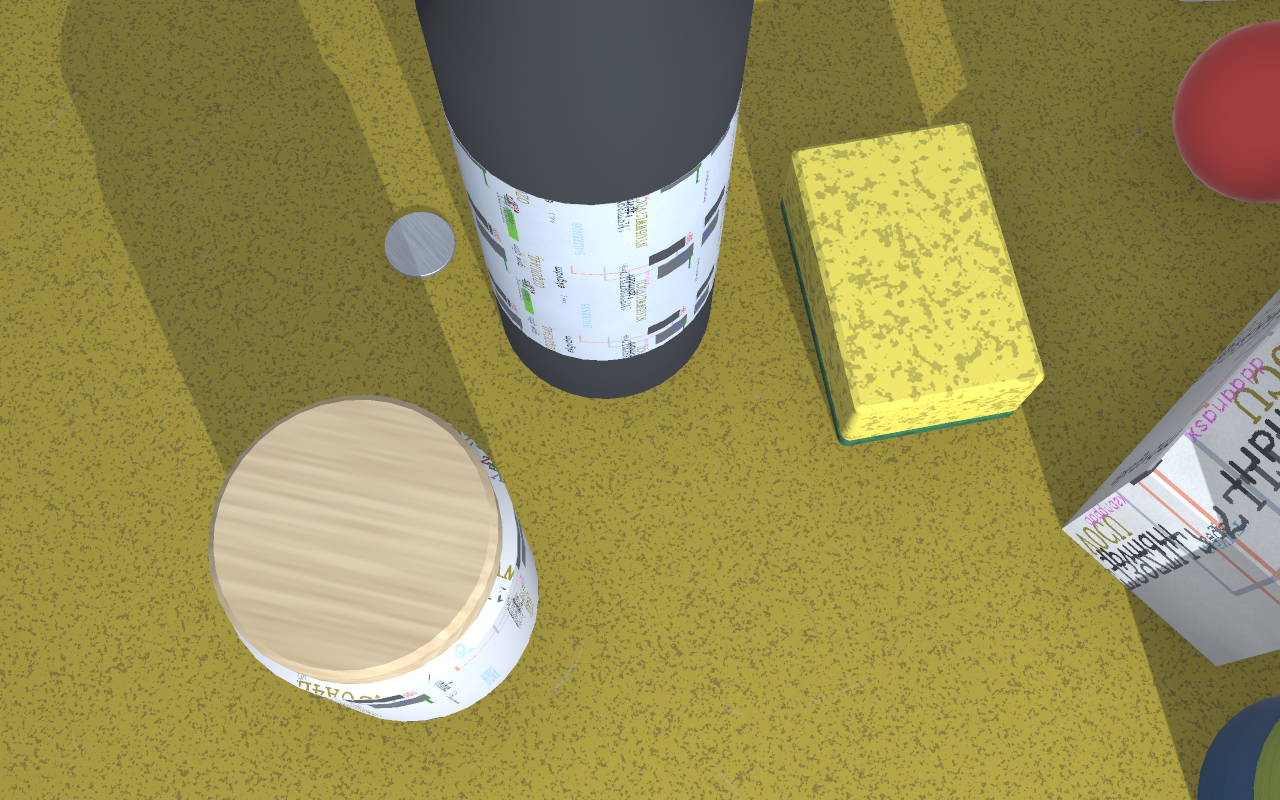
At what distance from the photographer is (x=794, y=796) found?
1.350 feet

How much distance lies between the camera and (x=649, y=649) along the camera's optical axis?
426 millimetres

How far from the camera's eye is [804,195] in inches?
17.11

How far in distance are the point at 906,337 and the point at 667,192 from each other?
0.437 ft

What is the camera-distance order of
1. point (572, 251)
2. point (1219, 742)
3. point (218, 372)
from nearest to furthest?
point (572, 251), point (1219, 742), point (218, 372)

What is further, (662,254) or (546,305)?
(546,305)

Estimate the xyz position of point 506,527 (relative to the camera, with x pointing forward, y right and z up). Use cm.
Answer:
(34.9, -3.6, -3.4)

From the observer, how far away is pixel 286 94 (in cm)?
49.0

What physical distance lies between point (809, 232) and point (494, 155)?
160 mm

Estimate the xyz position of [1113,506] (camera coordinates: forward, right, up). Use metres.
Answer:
(0.396, 0.145, -0.033)

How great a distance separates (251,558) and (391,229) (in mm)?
175

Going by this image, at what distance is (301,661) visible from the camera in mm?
321

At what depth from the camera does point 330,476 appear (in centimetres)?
33.5

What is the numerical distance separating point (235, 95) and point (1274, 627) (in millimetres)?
400

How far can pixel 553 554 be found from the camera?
43.6cm

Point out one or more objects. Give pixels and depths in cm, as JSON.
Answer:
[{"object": "jar", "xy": [374, 559], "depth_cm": 32.9}, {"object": "sponge", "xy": [907, 284], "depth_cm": 42.3}]

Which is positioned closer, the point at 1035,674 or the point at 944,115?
the point at 1035,674

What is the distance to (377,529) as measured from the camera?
0.33m
